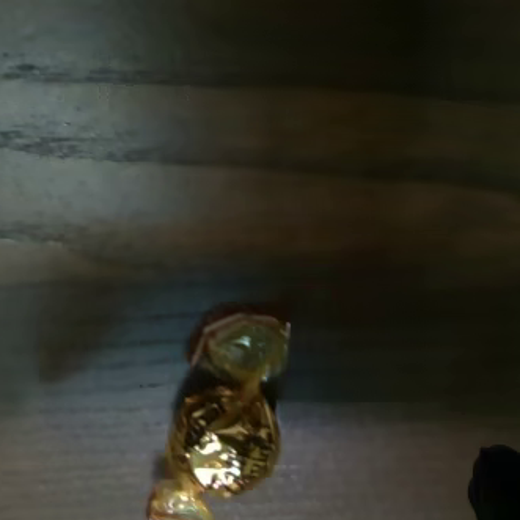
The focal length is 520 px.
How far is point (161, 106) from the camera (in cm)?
9.1
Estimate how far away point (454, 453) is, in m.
0.12
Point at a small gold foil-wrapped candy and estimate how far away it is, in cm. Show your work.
Location: (227, 432)
Endpoints: (172, 414), (280, 443)
Apparent span = sqrt((280 - 172)^2 + (443 - 414)^2) = 112 px
Physical span: about 2.4 cm
Depth = focal length * physical span / apparent span = 520 * 2.4 / 112 = 11.1 cm
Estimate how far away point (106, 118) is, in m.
0.09
